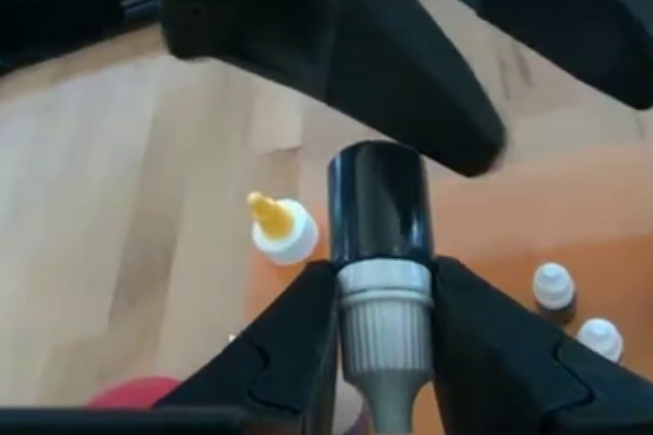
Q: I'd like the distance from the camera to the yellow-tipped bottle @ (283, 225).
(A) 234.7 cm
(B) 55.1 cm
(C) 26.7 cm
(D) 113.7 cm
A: C
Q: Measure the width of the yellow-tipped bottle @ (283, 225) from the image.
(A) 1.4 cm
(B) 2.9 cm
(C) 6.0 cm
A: B
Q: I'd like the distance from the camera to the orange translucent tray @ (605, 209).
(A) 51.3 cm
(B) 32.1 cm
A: B
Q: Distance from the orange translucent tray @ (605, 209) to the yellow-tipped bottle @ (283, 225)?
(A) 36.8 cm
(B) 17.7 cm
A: B
